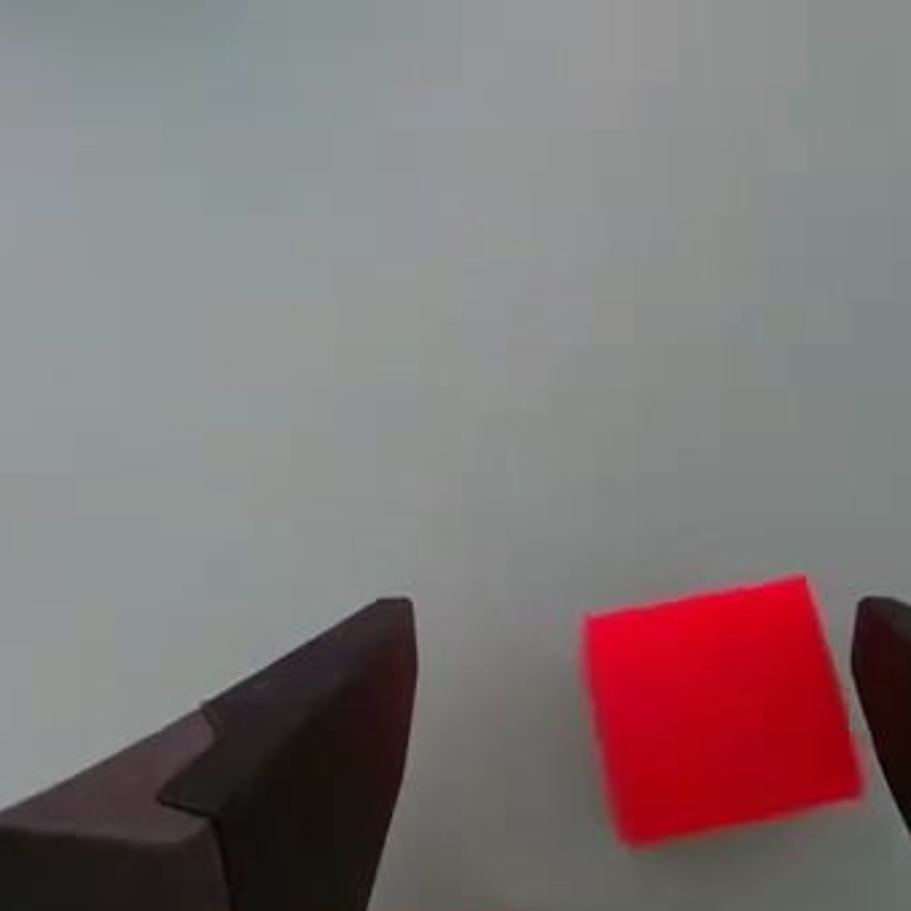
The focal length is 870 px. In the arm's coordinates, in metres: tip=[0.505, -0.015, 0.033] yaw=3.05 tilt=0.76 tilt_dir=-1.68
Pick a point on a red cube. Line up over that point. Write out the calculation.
Red cube: pixel (724, 710)
Where the gripper would land: (635, 644)
Gap right in the picture ≈ 0.010 m
Gap up in the picture ≈ -0.008 m
Picture right, in the arm's axes = (cos(yaw), sin(yaw)) = (cos(3.05), sin(3.05)) = (-0.996, 0.091)
Picture up, in the arm's axes = (-sin(yaw), cos(yaw)) = (-0.091, -0.996)
Move = gap right × picture right + gap up × picture up = 0.010 × (-0.996, 0.091) + (-0.008) × (-0.091, -0.996) = (-0.009, 0.009) m
Goal = tip + move = (0.505, -0.015) + (-0.009, 0.009) = (0.496, -0.006) m
Length of the move = √((-0.009)² + 0.009²) = 0.013 m
Lined up before the move (within 0.02 m)? 0.013 < 0.02, so yes
